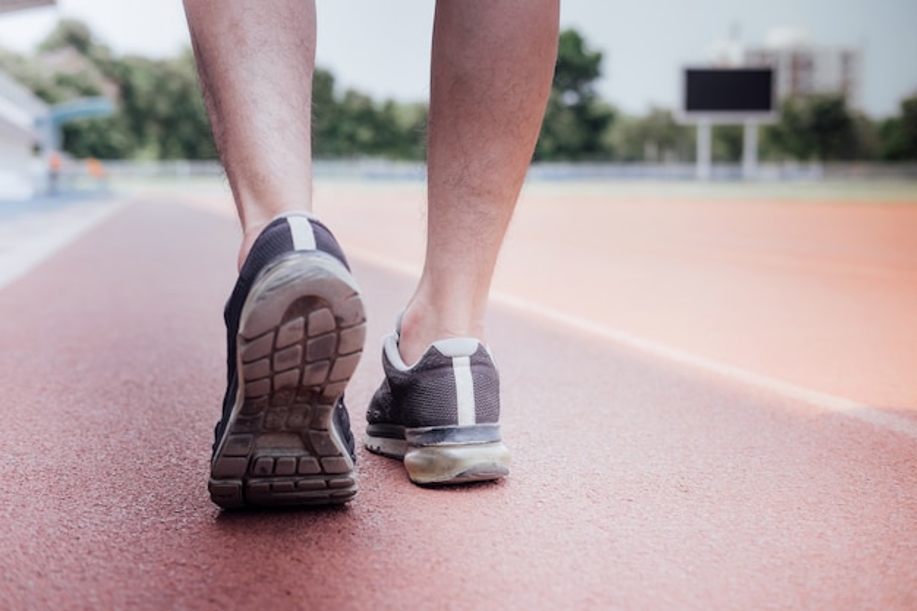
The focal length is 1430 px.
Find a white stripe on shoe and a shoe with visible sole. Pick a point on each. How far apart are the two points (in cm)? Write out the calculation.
White stripe on shoe: pixel (465, 390), depth ~ 131.3 cm
Shoe with visible sole: pixel (290, 372), depth ~ 112.4 cm
Difference in the image plane ~ 14.0 cm
Depth difference = 131.3 - 112.4 = 18.9 cm
Total distance = sqrt(difference in the image plane**2 + depth difference**2) = sqrt(14.0**2 + 18.9**2) = 23.5 cm
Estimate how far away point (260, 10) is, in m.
1.23
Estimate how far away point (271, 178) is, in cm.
120.3
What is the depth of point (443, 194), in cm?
136.1
